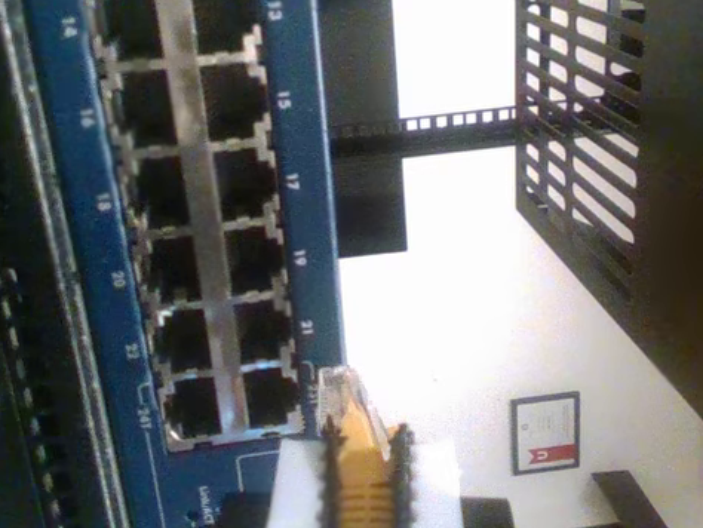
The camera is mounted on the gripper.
Of the spot at pixel x=644, y=241 and the spot at pixel x=291, y=135, the more distant from the viewpoint is the spot at pixel x=644, y=241.
The spot at pixel x=306, y=2 sits 14.4 centimeters from the camera.
Measured from the camera, the spot at pixel x=45, y=300 is 14.6 centimeters away.
The segment joining the spot at pixel x=45, y=300 and the spot at pixel x=644, y=241 has a length of 31.0 centimeters.
Between the spot at pixel x=20, y=67 and the spot at pixel x=463, y=163, the one more in the foreground is the spot at pixel x=20, y=67.
The spot at pixel x=681, y=464 is at a depth of 365.7 centimeters.
Taking depth into account, the spot at pixel x=306, y=2 and the spot at pixel x=291, y=135 are 2.2 centimeters apart.
The actual distance between the spot at pixel x=463, y=163 and the spot at pixel x=681, y=464 is close to 168.0 centimeters.
